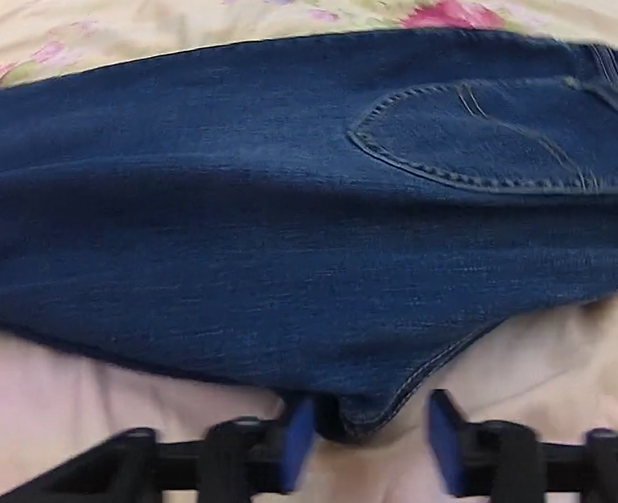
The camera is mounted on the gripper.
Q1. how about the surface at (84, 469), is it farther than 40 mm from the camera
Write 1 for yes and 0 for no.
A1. 1

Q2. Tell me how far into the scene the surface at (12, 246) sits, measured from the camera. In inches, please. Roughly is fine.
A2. 8 in

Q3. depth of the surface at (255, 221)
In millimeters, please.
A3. 196 mm

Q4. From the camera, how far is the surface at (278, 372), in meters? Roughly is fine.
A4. 0.15 m

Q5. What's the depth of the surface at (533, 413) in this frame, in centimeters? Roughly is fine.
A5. 15 cm

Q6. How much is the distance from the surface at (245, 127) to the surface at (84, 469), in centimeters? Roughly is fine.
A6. 22 cm

